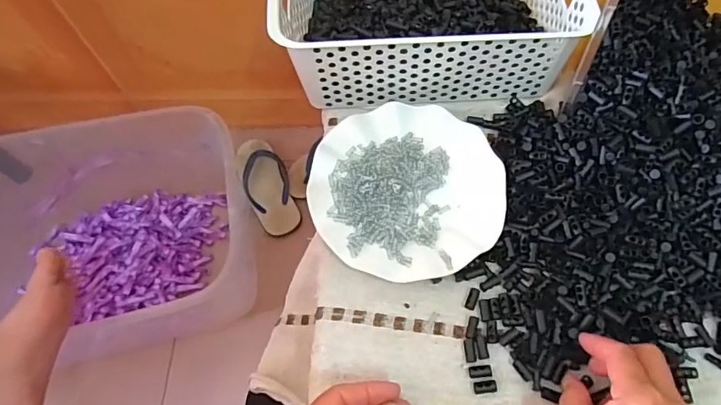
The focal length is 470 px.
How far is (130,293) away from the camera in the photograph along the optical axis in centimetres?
91.7

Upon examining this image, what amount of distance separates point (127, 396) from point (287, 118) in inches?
22.80

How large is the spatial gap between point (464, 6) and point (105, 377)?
836 mm

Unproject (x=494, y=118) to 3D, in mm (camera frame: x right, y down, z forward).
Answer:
(147, -92, 494)

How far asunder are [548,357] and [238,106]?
82.0 cm

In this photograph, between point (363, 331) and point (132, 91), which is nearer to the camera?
point (363, 331)

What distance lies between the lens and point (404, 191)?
0.457 m

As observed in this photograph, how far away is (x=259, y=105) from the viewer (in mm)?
1013

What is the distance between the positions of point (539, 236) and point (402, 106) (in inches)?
7.64

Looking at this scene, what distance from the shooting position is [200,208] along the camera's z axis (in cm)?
100.5

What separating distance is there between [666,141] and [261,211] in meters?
0.765

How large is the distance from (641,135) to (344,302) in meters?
0.316

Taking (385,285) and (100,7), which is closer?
(385,285)

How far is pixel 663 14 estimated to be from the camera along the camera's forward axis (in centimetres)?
43.1

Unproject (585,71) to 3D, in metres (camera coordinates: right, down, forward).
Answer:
(0.209, -0.121, 0.407)

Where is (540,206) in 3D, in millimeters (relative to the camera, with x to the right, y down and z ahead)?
(170, 4, 428)

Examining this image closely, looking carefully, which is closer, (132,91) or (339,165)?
(339,165)

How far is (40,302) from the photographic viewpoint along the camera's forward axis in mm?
612

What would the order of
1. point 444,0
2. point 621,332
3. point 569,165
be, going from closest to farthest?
point 621,332
point 569,165
point 444,0

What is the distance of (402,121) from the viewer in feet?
1.606

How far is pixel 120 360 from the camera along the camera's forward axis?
0.887m

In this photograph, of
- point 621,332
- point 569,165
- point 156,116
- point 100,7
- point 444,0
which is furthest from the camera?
point 156,116

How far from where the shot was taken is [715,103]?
1.303 feet
